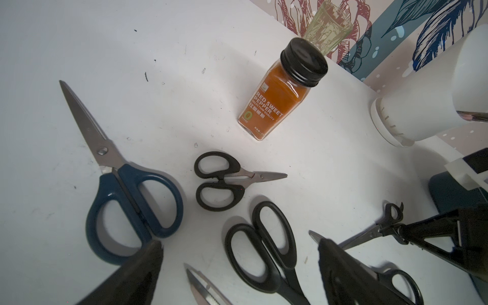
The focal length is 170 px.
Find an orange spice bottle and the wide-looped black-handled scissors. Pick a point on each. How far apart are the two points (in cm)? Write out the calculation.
Orange spice bottle: at (297, 71), depth: about 14.8 cm
Wide-looped black-handled scissors: at (285, 286), depth: about 16.2 cm
Offset across the image: about 18.5 cm
Depth offset = 16.2 - 14.8 = 1.4 cm
Total distance = sqrt(offset across the image^2 + depth offset^2) = sqrt(18.5^2 + 1.4^2) = 18.6 cm
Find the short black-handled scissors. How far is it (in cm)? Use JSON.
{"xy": [238, 185], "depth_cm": 18.6}
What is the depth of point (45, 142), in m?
0.140
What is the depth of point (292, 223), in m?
0.200
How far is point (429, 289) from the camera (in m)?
0.243
